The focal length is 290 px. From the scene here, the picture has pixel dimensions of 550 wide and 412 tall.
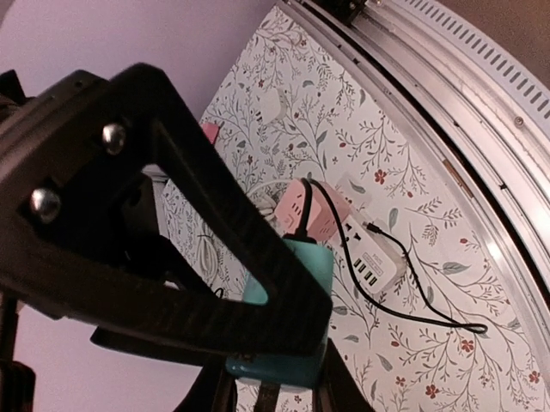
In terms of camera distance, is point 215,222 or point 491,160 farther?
point 491,160

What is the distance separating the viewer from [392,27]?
34.8 centimetres

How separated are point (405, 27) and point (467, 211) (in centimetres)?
26.1

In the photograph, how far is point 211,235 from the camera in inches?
26.54

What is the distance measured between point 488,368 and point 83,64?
0.928 m

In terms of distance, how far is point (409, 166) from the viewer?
0.333m

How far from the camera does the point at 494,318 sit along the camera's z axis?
23.4 centimetres

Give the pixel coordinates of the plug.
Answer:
[310,262]

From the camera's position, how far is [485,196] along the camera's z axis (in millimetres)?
261

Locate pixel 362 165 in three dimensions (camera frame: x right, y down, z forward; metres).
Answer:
(0.123, -0.049, 0.386)

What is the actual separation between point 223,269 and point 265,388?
576 mm

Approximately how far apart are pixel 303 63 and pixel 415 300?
421 mm

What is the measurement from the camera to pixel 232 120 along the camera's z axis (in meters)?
0.648

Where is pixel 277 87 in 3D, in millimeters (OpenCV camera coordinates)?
(9, -218, 536)

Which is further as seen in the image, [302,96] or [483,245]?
[302,96]

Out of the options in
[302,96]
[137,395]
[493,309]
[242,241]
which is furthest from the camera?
[137,395]

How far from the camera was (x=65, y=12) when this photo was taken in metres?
0.434

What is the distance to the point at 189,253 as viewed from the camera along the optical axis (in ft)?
2.497
